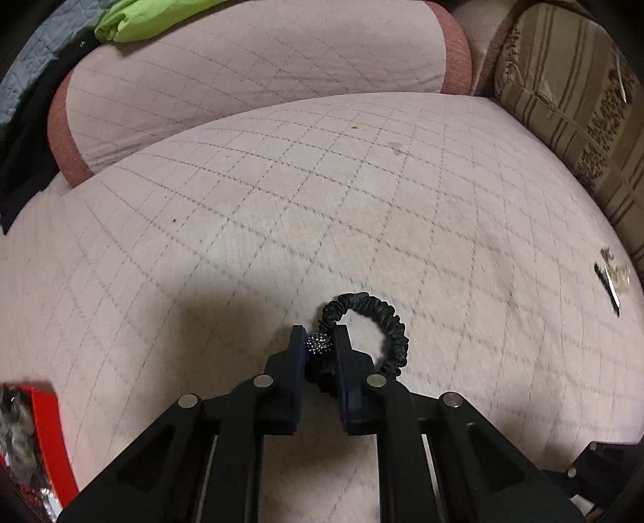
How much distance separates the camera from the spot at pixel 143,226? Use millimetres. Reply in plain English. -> About 168mm from the camera.
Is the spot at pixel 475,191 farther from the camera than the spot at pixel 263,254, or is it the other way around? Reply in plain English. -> The spot at pixel 475,191 is further away.
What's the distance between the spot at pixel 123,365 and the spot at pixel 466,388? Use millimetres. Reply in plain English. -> About 211mm, straight-line.
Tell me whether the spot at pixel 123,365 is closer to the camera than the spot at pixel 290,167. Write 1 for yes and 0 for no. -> 1
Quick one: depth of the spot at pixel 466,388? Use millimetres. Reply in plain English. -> Roughly 110mm from the viewpoint.
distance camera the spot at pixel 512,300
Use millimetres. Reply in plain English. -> The depth is 131mm.
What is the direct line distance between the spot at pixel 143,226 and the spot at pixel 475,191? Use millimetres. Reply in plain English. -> About 287mm.
